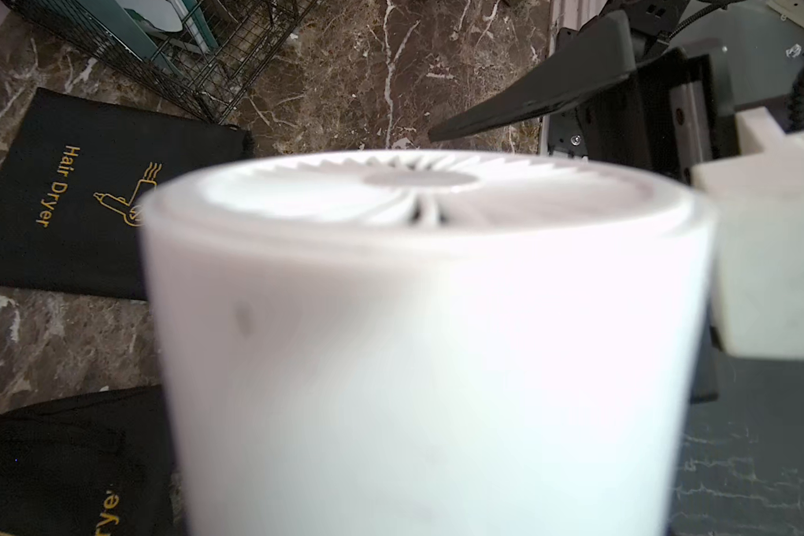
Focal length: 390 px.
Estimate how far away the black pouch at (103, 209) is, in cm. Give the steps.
Real span: about 20.4 cm
Opposite edges: (86, 293), (124, 107)
Span in the image = sqrt((124 - 86)^2 + (293 - 107)^2) = 190 px
Depth = focal length * real span / span in the image = 390 * 20.4 / 190 = 41.9 cm
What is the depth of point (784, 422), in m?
0.459
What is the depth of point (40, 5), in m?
0.490
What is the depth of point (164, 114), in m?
0.463
